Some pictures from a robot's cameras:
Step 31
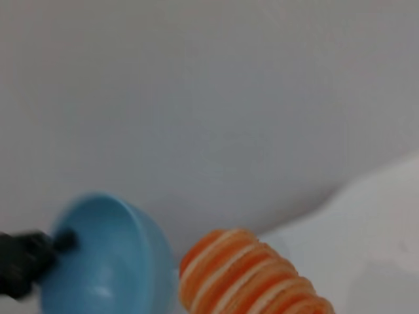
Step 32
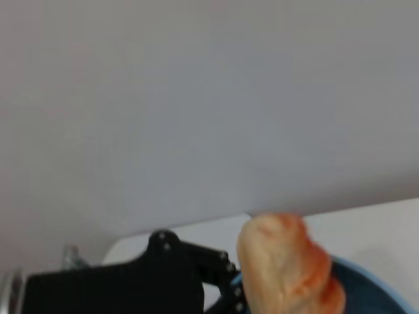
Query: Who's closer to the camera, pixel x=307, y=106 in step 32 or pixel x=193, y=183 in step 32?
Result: pixel x=307, y=106 in step 32
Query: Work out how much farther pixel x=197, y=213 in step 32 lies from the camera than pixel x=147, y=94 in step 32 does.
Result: approximately 153 mm
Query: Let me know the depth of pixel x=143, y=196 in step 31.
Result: approximately 526 mm
